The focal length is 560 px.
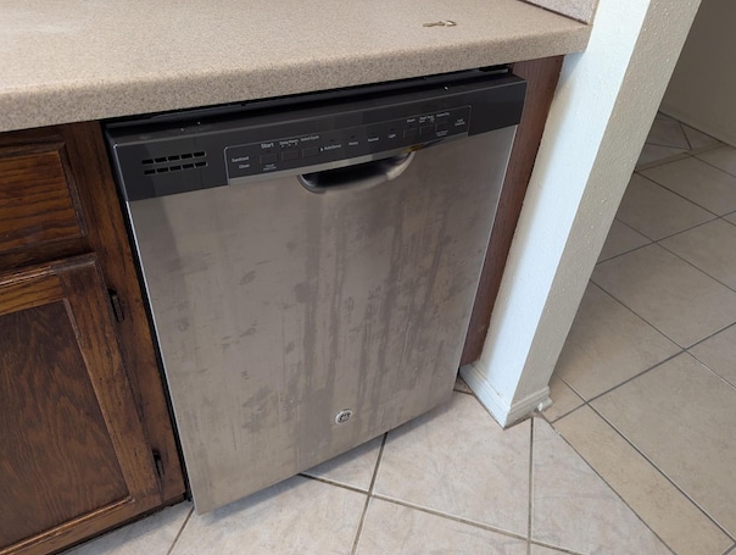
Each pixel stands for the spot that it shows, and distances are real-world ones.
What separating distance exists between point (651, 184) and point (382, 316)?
1.92m

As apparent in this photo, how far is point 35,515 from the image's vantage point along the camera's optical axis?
0.92m

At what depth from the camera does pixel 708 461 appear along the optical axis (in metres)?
1.39

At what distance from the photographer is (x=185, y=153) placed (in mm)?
674

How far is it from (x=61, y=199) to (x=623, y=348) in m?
1.53

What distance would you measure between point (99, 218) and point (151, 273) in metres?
0.09

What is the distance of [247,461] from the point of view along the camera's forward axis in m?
1.08

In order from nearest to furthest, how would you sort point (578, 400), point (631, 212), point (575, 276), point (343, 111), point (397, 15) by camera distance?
point (343, 111) → point (397, 15) → point (575, 276) → point (578, 400) → point (631, 212)

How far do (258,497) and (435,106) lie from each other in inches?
35.7

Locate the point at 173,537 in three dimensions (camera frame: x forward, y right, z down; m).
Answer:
(1.15, -0.40, 0.53)

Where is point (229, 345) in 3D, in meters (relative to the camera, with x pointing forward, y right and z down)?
(0.88, -0.22, 0.11)

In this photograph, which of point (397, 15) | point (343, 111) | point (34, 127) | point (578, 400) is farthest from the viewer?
point (578, 400)

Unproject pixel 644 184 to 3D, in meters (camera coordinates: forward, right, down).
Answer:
(2.46, 1.20, -0.40)

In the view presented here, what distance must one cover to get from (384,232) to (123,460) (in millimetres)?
578

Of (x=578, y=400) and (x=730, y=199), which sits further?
(x=730, y=199)

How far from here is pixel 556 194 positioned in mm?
1084

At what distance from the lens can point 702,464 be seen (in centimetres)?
138

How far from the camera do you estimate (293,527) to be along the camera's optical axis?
46.9 inches

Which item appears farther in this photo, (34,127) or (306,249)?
(306,249)

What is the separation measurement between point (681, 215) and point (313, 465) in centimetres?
186

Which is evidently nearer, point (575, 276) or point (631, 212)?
point (575, 276)

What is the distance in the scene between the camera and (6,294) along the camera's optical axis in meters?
0.69

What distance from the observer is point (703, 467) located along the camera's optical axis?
138 centimetres
